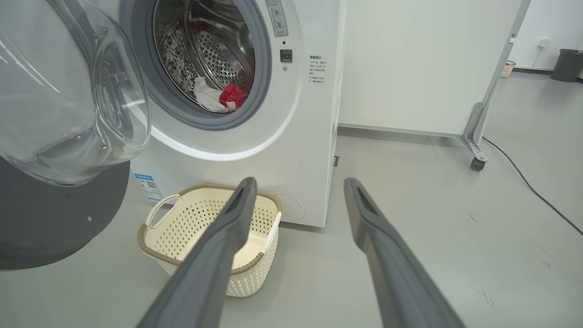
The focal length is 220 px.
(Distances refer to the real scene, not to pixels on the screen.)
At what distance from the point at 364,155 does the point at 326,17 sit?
0.719 m

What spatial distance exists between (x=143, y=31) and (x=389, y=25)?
2.589ft

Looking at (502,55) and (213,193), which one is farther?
(502,55)

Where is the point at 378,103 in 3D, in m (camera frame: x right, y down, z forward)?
(0.382, -0.337, 0.959)

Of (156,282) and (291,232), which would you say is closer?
(156,282)

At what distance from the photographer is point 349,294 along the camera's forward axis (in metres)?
0.503

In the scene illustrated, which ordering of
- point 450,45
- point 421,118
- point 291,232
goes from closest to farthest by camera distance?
point 291,232 → point 450,45 → point 421,118

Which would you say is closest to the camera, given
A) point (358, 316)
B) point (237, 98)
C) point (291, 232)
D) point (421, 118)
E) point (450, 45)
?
point (358, 316)

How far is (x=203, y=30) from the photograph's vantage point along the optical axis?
2.402 feet

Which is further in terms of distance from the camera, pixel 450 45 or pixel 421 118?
pixel 421 118

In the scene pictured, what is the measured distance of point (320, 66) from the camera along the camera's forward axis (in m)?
0.386

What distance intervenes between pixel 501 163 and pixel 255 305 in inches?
43.86

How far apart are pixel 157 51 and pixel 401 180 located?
863mm

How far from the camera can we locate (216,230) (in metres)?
0.083

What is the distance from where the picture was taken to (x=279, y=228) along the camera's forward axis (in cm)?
66.7

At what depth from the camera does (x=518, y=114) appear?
4.492 ft

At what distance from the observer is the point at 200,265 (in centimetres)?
6.8

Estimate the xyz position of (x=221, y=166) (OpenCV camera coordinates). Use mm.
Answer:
(-175, -35, 563)

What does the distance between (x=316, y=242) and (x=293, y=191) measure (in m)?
0.170

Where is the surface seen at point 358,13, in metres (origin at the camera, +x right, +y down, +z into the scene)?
(0.246, -0.609, 0.794)

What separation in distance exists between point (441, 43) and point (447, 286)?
2.662ft

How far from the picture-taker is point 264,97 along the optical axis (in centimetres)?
45.5

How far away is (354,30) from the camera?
0.830 meters
